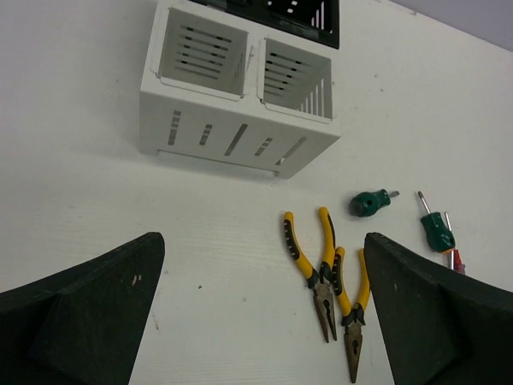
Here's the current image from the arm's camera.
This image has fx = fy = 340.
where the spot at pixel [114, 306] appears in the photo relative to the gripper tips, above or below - Below
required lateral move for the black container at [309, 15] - Right
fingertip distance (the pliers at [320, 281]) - 277 millimeters
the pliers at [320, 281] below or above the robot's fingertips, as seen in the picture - Below
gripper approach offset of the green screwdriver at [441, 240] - 174 millimeters
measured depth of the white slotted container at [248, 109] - 292 millimeters
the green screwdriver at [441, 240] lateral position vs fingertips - Right 241 millimeters
